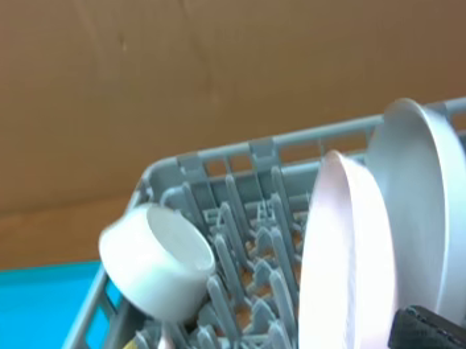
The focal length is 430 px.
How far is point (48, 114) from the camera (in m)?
0.70
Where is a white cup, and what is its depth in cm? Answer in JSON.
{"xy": [157, 258], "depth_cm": 35.9}
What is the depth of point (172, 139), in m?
0.67
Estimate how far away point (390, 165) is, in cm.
35.1
